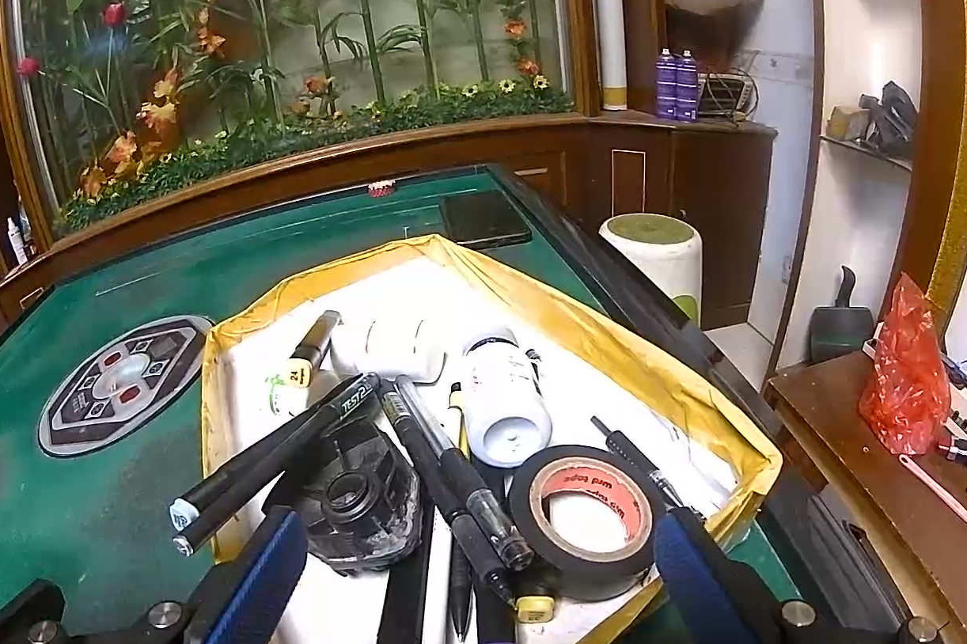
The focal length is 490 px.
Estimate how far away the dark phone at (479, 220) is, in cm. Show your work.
Real span: about 7.9 cm
Edges: (444, 226), (519, 214)
Apparent span = sqrt((519 - 444)^2 + (226 - 214)^2) = 76 px
Depth = focal length * real span / apparent span = 490 * 7.9 / 76 = 50.9 cm
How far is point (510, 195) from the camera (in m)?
0.55
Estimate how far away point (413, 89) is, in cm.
123.1
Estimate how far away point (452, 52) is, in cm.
119.5
